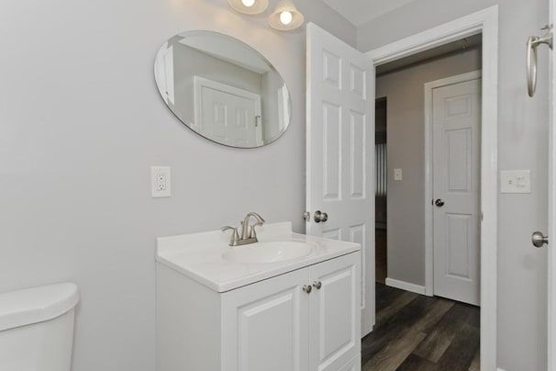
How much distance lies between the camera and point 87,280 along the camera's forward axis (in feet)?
3.30

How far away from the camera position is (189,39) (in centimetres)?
128

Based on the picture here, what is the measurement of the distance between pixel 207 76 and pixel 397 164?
2373 mm

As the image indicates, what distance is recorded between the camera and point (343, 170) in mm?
1809

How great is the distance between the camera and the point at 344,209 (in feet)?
5.99

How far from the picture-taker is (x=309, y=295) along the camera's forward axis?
41.6 inches

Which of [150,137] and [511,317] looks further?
[511,317]

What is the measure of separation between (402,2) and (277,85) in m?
1.19

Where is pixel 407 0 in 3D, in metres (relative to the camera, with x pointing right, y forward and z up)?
(0.91, 1.96, 1.30)

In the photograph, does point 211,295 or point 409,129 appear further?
point 409,129

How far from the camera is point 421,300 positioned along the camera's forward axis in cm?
266

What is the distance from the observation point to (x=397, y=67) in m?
2.98

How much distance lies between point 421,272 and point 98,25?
3.15 metres

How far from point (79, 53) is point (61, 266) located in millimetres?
756

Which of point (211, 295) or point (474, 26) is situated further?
point (474, 26)

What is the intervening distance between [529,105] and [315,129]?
1132 mm

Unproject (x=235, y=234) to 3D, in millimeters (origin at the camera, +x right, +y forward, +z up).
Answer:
(-204, 1331, -236)

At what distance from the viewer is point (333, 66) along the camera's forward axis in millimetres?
1748

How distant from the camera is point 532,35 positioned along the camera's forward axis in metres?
1.46

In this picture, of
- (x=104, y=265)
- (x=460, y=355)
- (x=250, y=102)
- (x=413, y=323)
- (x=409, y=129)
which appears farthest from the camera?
(x=409, y=129)

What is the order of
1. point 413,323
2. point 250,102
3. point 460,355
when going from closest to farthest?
point 250,102 → point 460,355 → point 413,323

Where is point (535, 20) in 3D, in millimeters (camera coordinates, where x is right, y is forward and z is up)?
(1350, 1458, 863)

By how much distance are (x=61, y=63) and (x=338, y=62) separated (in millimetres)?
1444
